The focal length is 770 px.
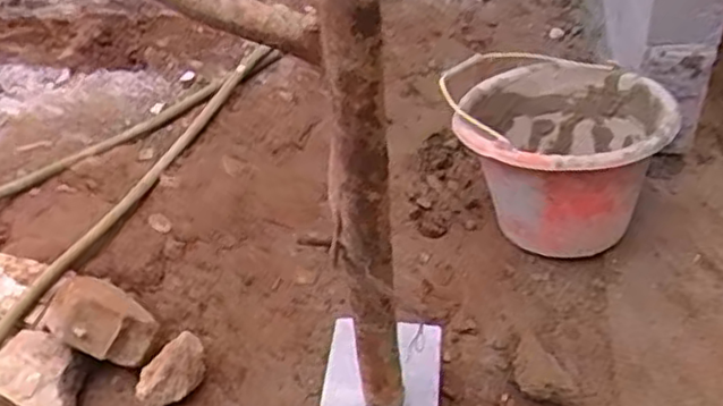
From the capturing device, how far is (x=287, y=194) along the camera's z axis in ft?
3.97

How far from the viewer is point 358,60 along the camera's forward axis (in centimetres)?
55.3

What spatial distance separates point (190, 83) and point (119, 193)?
0.30m

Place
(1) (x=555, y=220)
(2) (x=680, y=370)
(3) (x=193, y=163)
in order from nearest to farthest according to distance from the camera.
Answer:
(2) (x=680, y=370)
(1) (x=555, y=220)
(3) (x=193, y=163)

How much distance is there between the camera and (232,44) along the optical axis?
4.727 ft

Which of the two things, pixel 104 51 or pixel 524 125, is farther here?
pixel 104 51

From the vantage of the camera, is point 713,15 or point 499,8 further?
point 499,8

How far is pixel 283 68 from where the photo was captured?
143.6cm

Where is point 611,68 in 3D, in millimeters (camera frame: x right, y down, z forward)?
(382, -205, 1183)

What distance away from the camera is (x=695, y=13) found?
113.9 cm

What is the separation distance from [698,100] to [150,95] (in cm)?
93.2

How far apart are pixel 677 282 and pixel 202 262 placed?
2.253 feet

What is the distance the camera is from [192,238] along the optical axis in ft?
3.72

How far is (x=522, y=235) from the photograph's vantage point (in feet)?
3.71

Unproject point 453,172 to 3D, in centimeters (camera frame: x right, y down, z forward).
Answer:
(15.5, -5.0, 129.8)

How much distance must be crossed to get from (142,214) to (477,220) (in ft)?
1.68

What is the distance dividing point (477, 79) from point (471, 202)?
19.6 cm

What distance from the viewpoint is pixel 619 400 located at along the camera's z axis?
957mm

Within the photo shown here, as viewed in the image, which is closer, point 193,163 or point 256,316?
point 256,316

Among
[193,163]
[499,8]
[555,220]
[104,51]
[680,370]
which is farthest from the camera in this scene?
[499,8]

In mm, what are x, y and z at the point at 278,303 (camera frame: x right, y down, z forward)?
(-118, 143, 1099)

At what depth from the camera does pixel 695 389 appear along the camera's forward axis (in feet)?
3.15

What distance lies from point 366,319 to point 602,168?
436 millimetres
